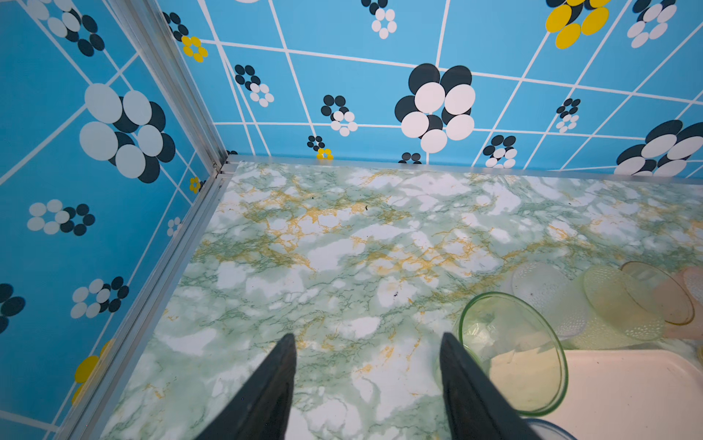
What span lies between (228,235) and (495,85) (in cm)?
52.5

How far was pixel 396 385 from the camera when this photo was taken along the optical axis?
0.298m

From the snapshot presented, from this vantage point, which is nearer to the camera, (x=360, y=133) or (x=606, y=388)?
(x=606, y=388)

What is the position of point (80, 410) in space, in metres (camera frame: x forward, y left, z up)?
(0.293, 0.336, -0.226)

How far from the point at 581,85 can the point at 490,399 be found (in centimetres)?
57.8

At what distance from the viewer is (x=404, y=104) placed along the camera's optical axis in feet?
1.534

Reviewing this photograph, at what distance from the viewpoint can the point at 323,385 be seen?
294mm

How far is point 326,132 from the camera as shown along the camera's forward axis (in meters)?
0.511

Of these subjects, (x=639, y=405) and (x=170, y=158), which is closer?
(x=639, y=405)

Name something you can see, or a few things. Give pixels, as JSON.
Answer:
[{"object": "green glass", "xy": [511, 350]}]

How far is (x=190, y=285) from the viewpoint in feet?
1.167

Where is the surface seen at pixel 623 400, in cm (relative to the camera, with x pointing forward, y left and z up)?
(29.9, -31.5, -22.1)

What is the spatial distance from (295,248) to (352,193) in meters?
0.148

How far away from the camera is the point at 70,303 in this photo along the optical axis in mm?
300

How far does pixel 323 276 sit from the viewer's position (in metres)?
0.374

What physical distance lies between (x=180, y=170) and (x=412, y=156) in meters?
0.464

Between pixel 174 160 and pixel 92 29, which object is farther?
pixel 174 160

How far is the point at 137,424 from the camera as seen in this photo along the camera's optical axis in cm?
26.6
